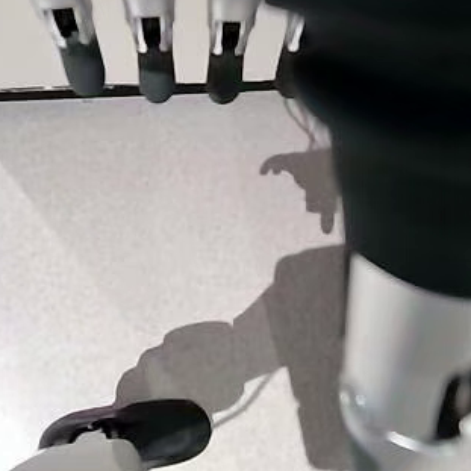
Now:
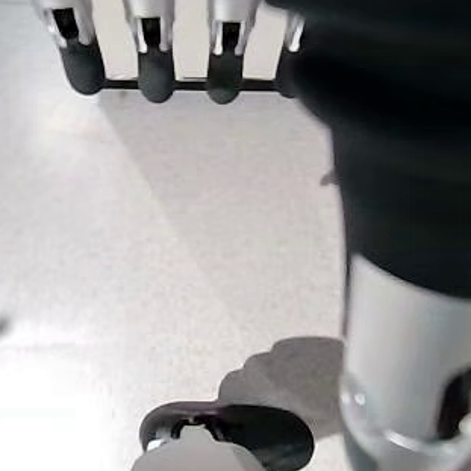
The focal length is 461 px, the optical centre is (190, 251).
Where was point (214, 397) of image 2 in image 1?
[112, 400]
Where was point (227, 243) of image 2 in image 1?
[114, 247]
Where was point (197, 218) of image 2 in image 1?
[82, 227]
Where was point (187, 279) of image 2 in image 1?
[76, 288]
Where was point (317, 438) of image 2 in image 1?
[214, 422]
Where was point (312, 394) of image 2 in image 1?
[207, 380]
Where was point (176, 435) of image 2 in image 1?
[75, 446]
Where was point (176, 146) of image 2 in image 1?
[52, 156]
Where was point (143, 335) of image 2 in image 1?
[35, 351]
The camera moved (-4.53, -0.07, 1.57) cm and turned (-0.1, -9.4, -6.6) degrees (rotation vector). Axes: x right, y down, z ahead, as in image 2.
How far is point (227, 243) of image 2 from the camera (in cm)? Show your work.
In image 1: (114, 247)
Lens distortion: small
Without the rotation = (114, 247) rotated by (0.1, 9.4, 6.6) degrees = (191, 242)
Shift in x = 191 - 227 = -36 px
Pixels from centre = 191 - 190 = 1 px
Depth = (focal length * move right - pixels from centre * move ahead) / shift = (461 * (-4.53) - 1 * 1.57) / (-36) = (-2088.33 - 1.57) / (-36) = -2089.9 / (-36) = 58.1 cm
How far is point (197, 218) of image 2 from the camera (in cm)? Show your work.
In image 1: (82, 227)
Lens distortion: small
Without the rotation = (82, 227) rotated by (0.1, 9.4, 6.6) degrees = (163, 219)
Shift in x = 163 - 197 = -34 px
Pixels from centre = 163 - 190 = -27 px
Depth = (focal length * move right - pixels from centre * move ahead) / shift = (461 * (-4.53) - (-27) * 1.57) / (-34) = (-2088.33 - (-42.39)) / (-34) = -2045.94 / (-34) = 60.2 cm
